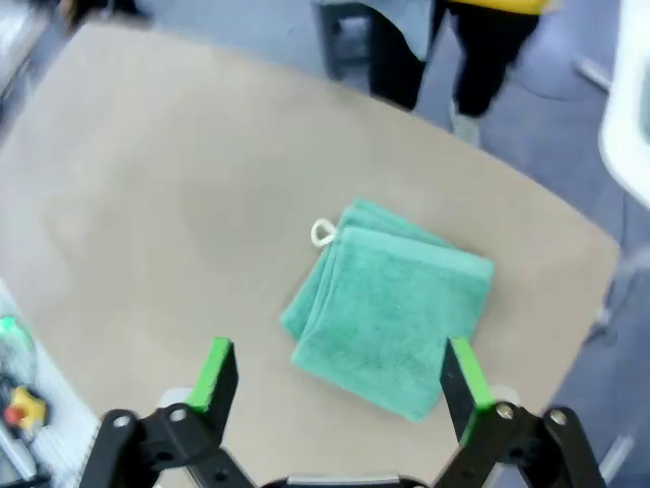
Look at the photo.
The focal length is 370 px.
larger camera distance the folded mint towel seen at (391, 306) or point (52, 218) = point (52, 218)
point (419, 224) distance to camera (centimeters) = 41.1
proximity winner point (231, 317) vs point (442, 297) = point (442, 297)
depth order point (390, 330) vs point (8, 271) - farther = point (8, 271)
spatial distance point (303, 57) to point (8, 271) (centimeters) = 147.2
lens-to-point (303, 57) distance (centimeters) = 154.5
